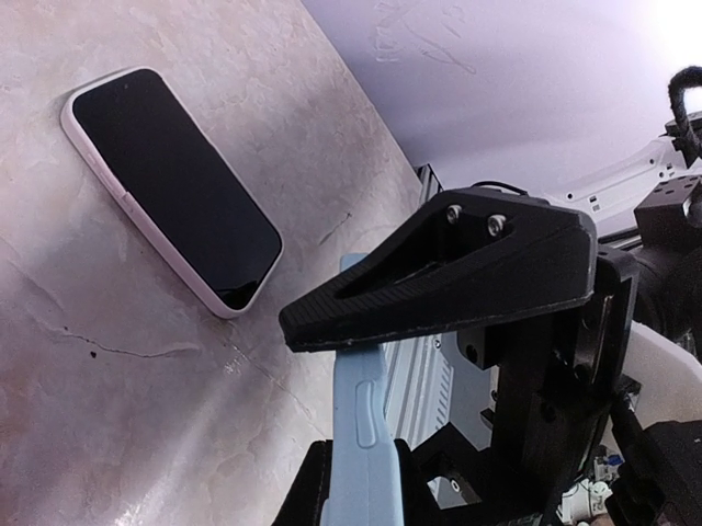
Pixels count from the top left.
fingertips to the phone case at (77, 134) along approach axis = 97 mm
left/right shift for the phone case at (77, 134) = 133 mm to the left
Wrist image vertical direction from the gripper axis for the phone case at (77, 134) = up
